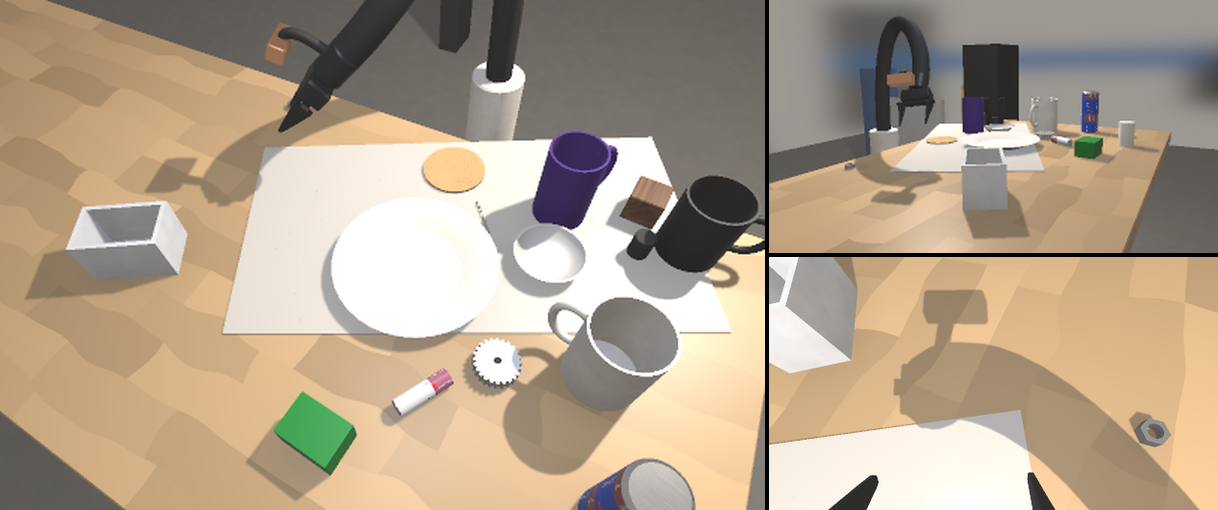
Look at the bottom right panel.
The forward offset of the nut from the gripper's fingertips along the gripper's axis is 8 cm.
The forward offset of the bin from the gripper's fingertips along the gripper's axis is 14 cm.
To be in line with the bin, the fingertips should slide 14 cm left.
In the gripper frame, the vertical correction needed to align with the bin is 7 cm up.
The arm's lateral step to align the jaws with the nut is 15 cm right.
